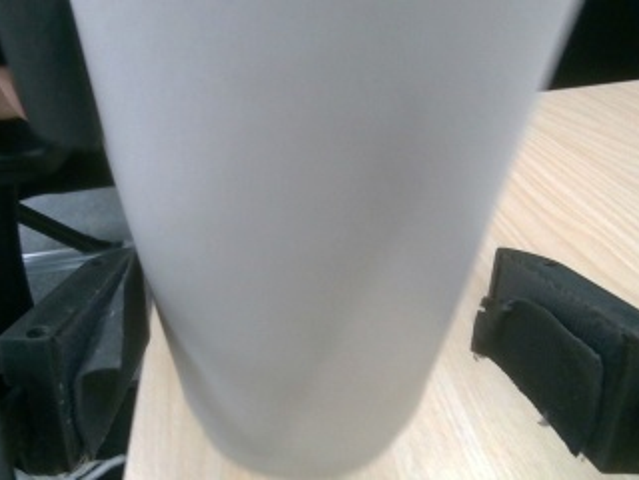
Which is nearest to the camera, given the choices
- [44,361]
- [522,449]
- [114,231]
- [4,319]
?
[44,361]

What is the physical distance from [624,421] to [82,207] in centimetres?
149.7

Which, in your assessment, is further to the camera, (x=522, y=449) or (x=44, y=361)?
(x=522, y=449)

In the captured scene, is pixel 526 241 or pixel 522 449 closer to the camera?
pixel 522 449

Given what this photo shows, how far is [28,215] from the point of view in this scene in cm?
113.4

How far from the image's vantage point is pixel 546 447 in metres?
0.180

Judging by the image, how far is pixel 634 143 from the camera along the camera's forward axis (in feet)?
1.203

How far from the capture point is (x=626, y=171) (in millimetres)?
335

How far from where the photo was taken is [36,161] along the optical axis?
0.257 m

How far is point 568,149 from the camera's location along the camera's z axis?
362 millimetres

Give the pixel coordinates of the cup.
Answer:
[324, 201]

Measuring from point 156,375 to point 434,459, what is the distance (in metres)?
0.128

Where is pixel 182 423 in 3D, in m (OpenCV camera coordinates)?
(-0.060, 0.080, 0.185)

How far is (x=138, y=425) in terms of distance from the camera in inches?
7.22

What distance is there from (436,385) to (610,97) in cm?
37.7

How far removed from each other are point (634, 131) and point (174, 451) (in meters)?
0.419

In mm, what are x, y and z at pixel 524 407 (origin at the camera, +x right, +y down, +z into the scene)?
(86, 71, 193)

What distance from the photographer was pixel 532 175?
33.3 cm
